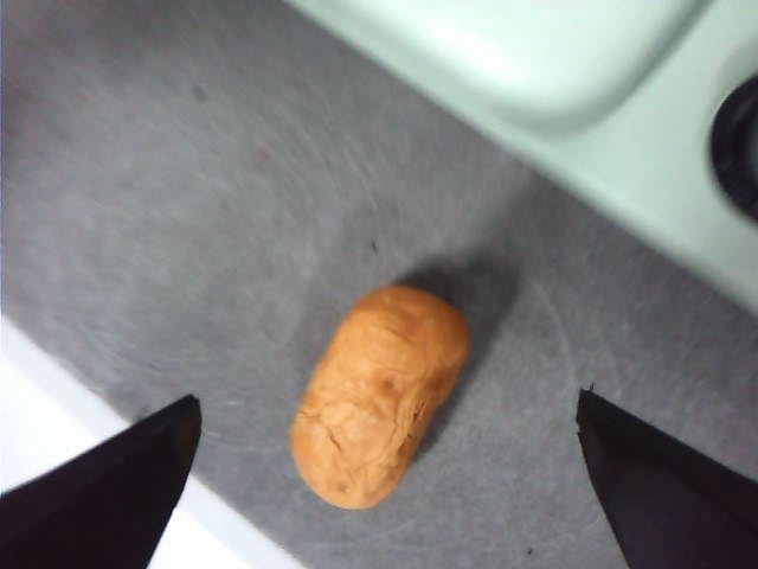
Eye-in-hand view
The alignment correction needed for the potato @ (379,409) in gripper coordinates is 0.2 in to the left and 1.4 in down.
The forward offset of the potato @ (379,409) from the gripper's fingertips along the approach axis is 2.1 in.
